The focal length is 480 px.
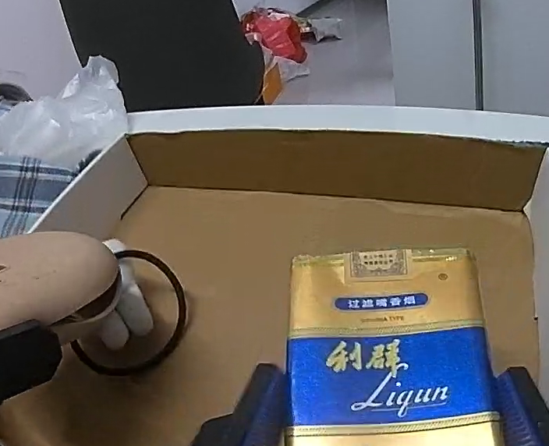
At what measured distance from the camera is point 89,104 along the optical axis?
15.23 inches

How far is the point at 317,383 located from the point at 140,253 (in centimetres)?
13.4

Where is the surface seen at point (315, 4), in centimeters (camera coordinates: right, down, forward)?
(24.4, -168.3, 342.2)

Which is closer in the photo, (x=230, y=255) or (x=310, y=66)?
(x=230, y=255)

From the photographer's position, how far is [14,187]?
28.9cm

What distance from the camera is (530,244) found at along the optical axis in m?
0.192

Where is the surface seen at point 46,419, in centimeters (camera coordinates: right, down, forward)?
(-10.5, 8.1, 18.2)

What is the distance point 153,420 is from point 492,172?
18.1cm

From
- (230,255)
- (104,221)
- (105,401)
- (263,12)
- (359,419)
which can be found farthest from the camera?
(263,12)

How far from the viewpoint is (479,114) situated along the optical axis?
0.994ft

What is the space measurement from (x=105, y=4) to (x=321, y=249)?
89.9 centimetres

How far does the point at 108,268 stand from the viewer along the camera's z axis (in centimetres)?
15.3

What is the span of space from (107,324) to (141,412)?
0.121ft

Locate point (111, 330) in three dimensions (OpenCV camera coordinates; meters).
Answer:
(-0.067, 0.041, 0.181)

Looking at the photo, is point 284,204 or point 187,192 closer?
point 284,204

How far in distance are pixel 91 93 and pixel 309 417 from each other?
37.4cm

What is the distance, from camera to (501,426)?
0.307 ft

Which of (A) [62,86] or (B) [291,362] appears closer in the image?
(B) [291,362]

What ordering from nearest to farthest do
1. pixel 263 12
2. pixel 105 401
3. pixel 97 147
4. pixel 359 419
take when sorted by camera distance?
pixel 359 419, pixel 105 401, pixel 97 147, pixel 263 12

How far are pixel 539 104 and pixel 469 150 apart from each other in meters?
1.125

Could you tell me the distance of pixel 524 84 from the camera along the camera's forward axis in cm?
109.8

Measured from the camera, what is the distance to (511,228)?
0.664 ft

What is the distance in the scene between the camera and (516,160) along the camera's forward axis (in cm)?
19.3
